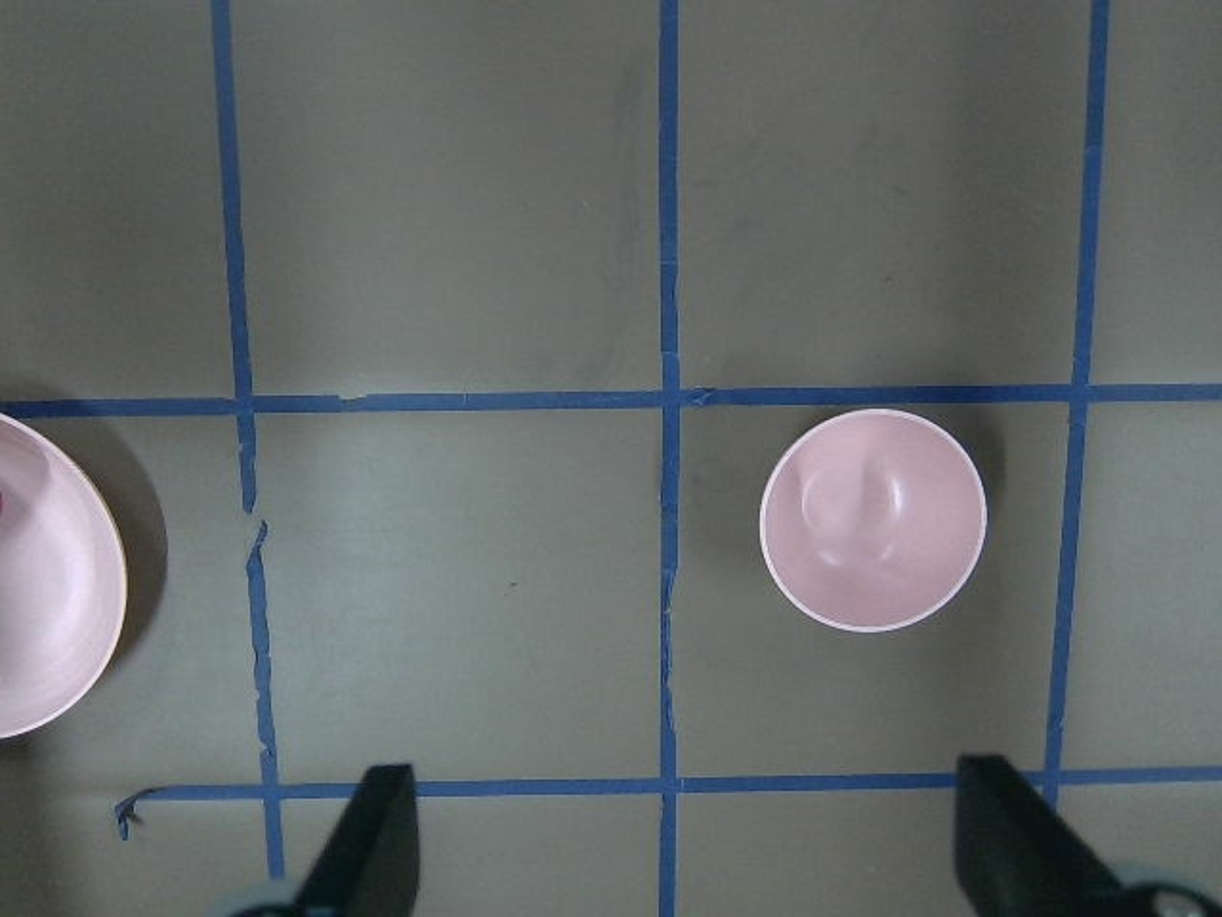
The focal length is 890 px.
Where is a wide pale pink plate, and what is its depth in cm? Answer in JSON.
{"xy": [62, 553], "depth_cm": 51.6}
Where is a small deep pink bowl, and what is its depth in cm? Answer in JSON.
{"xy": [871, 511], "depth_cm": 52.0}
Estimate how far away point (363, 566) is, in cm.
52.4
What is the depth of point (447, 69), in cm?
48.3
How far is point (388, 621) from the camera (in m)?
0.529
